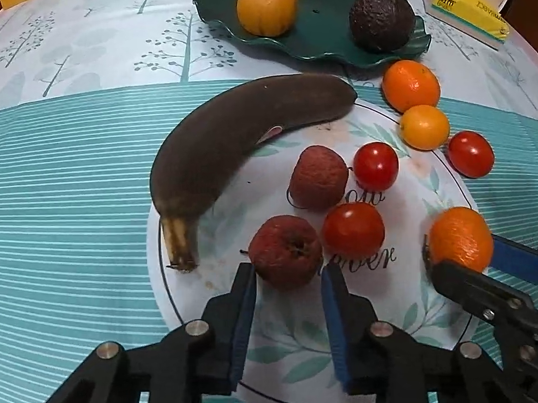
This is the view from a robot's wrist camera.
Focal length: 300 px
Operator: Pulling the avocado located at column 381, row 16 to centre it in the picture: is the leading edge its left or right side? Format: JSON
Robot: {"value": "left"}
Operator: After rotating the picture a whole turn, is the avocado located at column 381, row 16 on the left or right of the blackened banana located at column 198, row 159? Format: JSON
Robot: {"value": "right"}
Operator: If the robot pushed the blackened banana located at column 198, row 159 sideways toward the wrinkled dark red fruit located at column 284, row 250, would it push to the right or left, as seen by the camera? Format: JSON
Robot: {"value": "right"}
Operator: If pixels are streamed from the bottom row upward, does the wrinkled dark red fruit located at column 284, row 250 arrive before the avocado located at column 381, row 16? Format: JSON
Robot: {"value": "yes"}
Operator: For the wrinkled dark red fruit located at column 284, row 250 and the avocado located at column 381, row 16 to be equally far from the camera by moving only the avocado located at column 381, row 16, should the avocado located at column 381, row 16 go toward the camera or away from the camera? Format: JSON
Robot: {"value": "toward the camera"}
